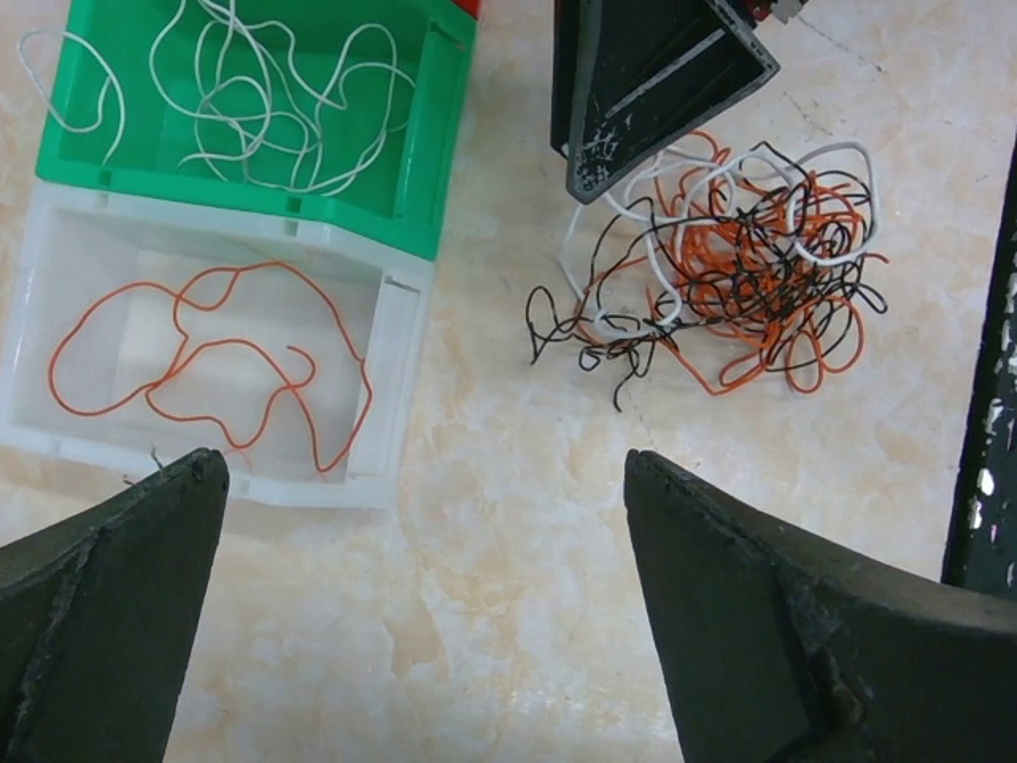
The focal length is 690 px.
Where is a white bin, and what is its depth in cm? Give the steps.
Pixel: (105, 239)
Edges: (9, 316), (412, 383)
Size in pixels = √((412 − 9)² + (383 − 316)²) = 409 px
Real size ≈ 18.5 cm
Depth = focal length × real size ÷ size in pixels = 690 × 18.5 ÷ 409 = 31.2 cm
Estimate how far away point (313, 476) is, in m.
0.321
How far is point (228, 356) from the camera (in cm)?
37.1
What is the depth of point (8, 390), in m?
0.306
